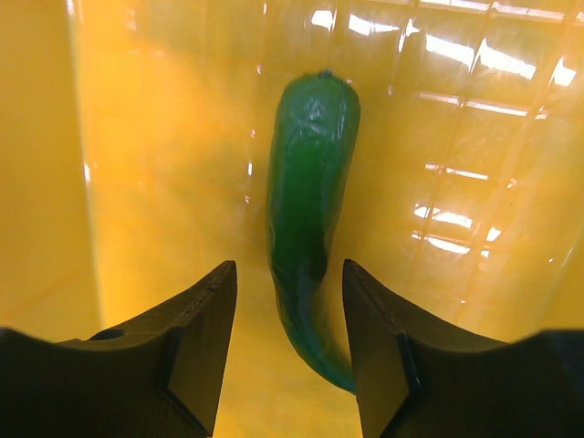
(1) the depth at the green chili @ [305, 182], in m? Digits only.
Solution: 0.126
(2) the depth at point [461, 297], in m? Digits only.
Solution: 0.160
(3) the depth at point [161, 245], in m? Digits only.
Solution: 0.183
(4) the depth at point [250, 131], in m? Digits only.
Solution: 0.151
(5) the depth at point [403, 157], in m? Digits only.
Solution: 0.142
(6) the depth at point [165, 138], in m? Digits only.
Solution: 0.160
